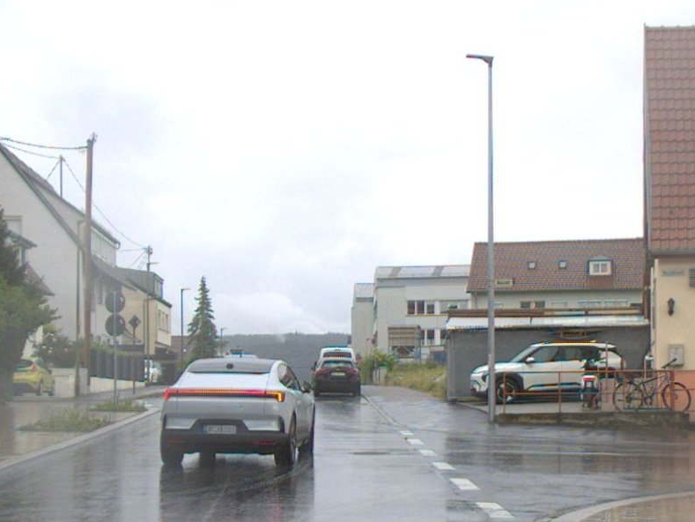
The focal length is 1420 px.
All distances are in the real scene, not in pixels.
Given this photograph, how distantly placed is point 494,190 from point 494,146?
941 millimetres

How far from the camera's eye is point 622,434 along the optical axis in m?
31.4

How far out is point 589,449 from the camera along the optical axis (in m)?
33.9

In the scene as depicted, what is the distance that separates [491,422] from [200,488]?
42.2ft

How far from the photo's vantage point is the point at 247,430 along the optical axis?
2013 cm

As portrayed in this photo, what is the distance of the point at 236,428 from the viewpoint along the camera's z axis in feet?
66.1

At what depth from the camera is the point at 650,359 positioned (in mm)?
35381

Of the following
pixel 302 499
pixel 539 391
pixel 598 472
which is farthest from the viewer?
pixel 539 391

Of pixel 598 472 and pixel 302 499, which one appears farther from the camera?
pixel 598 472

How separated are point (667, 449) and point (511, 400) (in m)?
7.82

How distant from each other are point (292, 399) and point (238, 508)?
1768mm

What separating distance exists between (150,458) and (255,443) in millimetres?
1538

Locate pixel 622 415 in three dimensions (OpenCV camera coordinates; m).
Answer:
(6.10, 3.26, 31.35)

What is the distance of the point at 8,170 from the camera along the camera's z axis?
77.3 meters

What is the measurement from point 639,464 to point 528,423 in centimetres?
263

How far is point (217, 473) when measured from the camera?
20.2 meters

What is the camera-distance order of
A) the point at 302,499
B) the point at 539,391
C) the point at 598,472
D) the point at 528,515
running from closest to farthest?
1. the point at 528,515
2. the point at 302,499
3. the point at 598,472
4. the point at 539,391

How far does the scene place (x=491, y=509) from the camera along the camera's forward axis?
15.1 metres

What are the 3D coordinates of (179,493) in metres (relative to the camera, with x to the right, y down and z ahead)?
(-2.41, 3.18, 20.28)

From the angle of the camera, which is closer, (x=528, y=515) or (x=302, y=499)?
(x=528, y=515)

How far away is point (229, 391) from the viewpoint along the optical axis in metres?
20.2

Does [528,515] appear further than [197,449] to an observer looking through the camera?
No

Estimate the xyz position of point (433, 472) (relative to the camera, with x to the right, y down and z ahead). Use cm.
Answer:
(123, 284, 1997)
